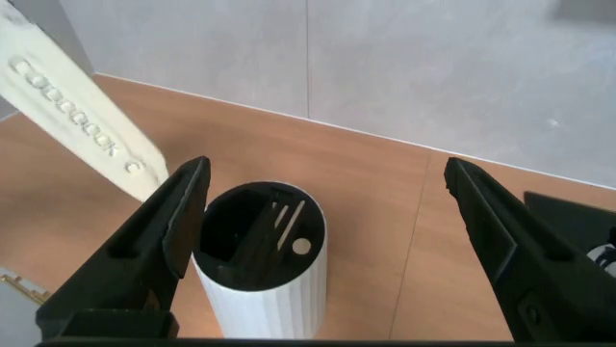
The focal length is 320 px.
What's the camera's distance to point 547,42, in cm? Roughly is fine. 51 cm
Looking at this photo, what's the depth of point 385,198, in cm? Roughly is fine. 61 cm
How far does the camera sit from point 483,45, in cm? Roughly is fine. 55 cm
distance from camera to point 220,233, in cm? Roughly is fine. 33 cm
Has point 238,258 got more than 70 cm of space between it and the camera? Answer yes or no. no
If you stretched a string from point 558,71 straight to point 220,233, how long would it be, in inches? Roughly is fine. 24 in
